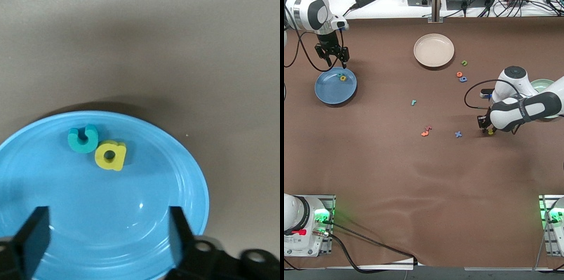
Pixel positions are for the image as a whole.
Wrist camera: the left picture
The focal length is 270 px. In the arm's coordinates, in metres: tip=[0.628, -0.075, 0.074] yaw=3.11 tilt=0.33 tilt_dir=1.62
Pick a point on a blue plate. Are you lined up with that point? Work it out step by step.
Blue plate: pixel (26, 182)
Where the gripper would land: (111, 153)
Error right in the image ≈ -0.076 m
Error up in the image ≈ -0.027 m
Image right, in the arm's axes = (cos(yaw), sin(yaw)) = (cos(3.11), sin(3.11)) = (-1.000, 0.032)
Image up, in the arm's axes = (-sin(yaw), cos(yaw)) = (-0.032, -1.000)
Move = error right * image right + error up * image up = -0.076 * (-1.000, 0.032) + (-0.027) * (-0.032, -1.000) = (0.077, 0.025) m
Target = tip + move = (0.628, -0.075) + (0.077, 0.025) = (0.705, -0.050) m
Distance to move = sqrt(0.077^2 + 0.025^2) = 0.081 m
Lined up (within 0.02 m)? 0.081 >= 0.02, so no
